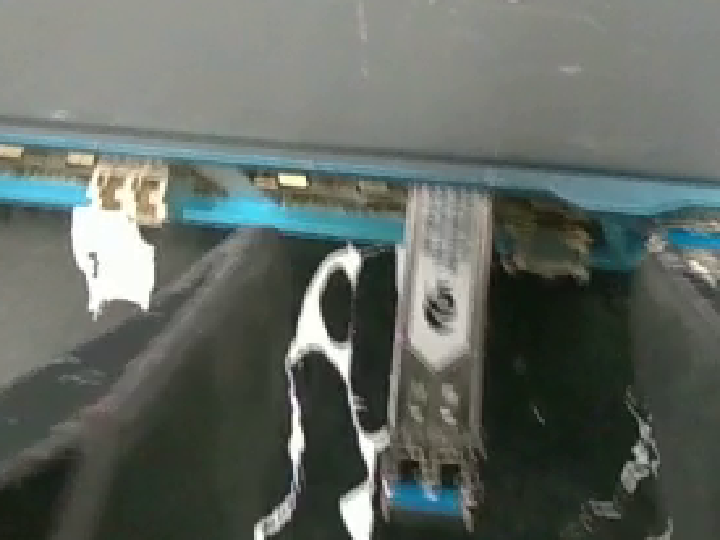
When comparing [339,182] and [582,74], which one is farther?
[339,182]

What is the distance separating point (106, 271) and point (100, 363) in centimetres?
10.6

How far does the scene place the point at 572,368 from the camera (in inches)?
7.11

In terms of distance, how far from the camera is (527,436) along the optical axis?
180 millimetres

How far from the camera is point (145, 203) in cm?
17.5

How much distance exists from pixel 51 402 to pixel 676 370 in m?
0.07

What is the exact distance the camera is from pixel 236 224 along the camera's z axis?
19.5cm

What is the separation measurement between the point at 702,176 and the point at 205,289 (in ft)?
0.23

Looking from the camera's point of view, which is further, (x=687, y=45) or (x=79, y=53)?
(x=79, y=53)

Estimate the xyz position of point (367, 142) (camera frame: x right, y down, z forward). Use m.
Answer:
(0.001, -0.019, 0.152)

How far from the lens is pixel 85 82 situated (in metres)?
0.17

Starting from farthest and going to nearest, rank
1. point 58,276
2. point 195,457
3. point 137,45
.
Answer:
point 58,276
point 137,45
point 195,457

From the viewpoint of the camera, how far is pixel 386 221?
187 millimetres

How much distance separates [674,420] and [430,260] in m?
0.04

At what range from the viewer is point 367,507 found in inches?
7.29

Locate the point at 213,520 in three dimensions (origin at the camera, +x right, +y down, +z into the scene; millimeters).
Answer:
(-16, 28, 124)

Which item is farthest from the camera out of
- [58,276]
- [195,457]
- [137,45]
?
[58,276]

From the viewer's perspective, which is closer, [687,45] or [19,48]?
[687,45]

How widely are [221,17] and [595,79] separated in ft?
0.20

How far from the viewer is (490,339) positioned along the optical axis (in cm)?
18.5

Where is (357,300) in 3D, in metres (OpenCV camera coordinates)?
(0.000, 0.005, 0.193)

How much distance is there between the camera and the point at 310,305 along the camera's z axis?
0.20m

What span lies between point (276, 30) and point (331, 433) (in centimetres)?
7.3
